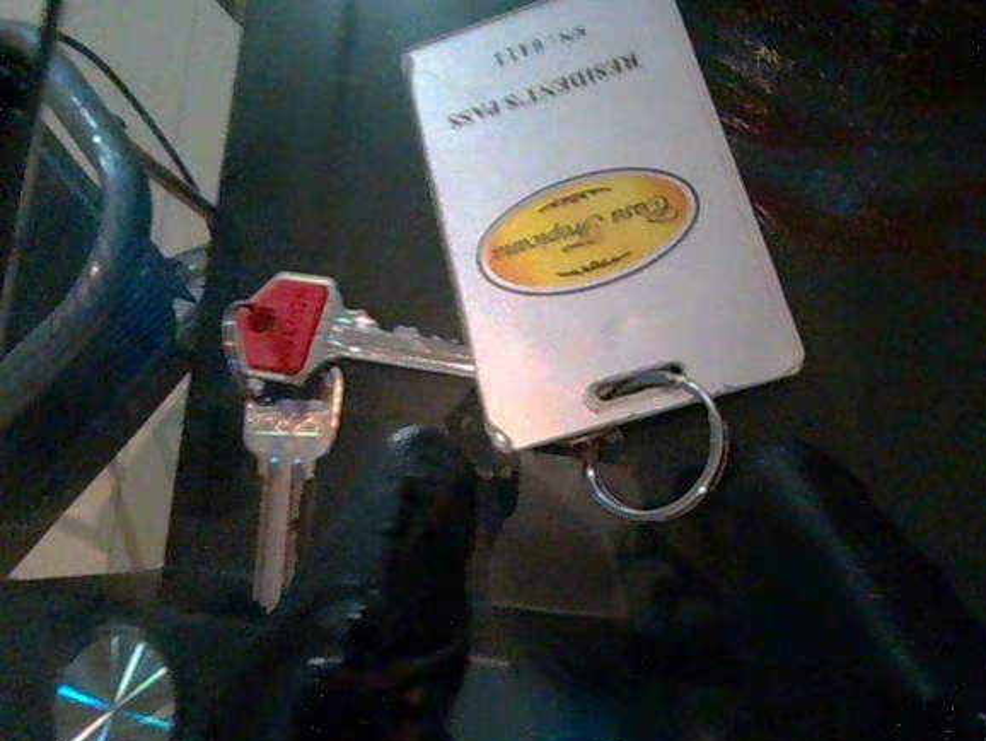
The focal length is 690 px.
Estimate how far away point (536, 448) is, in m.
0.118
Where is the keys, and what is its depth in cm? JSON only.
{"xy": [294, 396], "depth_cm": 13.2}
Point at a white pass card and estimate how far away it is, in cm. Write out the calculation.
Position in the image: (597, 219)
Opposite edges: (448, 251), (735, 168)
Span in pixels = √((735 − 448)² + (251 − 168)²) = 299 px
Real span ≈ 5.0 cm
Depth = focal length × real span ÷ span in pixels = 690 × 5.0 ÷ 299 = 11.5 cm
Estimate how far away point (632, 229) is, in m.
0.112
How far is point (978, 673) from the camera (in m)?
0.061
